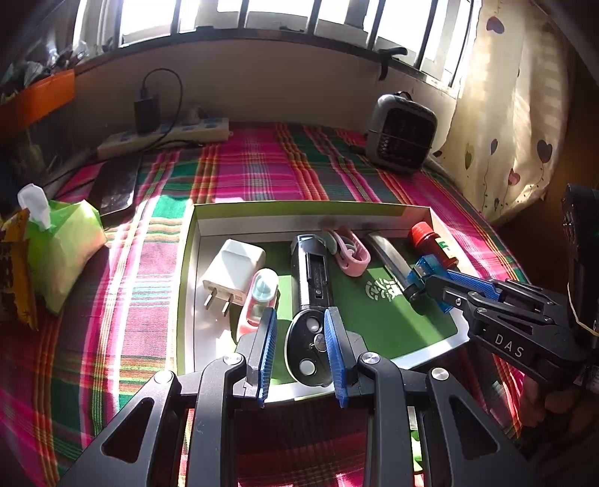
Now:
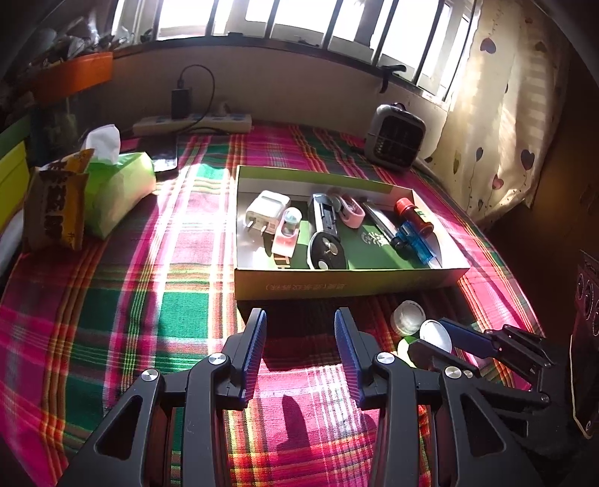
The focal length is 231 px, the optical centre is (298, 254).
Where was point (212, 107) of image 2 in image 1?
[180, 115]
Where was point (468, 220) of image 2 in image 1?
[488, 229]
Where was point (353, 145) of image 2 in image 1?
[352, 143]
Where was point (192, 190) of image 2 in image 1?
[145, 239]
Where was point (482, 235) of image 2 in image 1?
[503, 246]
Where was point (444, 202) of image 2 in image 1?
[461, 208]
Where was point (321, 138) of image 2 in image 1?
[313, 139]
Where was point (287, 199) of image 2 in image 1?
[259, 251]
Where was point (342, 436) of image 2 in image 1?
out of view
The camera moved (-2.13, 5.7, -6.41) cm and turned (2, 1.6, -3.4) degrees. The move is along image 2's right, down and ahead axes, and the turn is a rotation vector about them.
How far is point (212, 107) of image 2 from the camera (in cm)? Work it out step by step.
Match in image 1: (180, 115)
Lens distortion: too large to triangulate
Estimated depth ≈ 39.7 cm
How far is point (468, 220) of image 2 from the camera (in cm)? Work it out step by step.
Match in image 1: (488, 229)
Lens distortion: too large to triangulate
Estimated depth ≈ 38.4 cm
